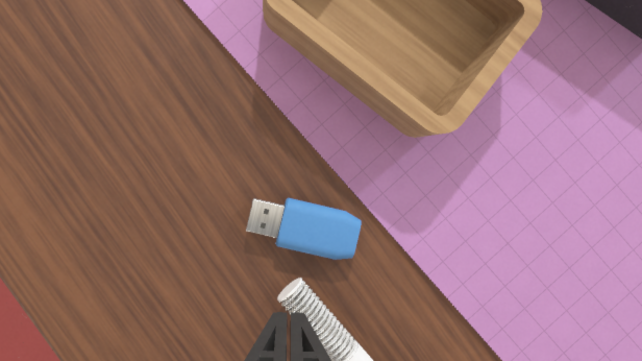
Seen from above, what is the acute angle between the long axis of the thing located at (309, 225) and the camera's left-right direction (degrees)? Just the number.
13

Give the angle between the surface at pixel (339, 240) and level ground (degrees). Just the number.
3

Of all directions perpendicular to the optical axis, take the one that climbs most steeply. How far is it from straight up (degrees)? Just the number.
83

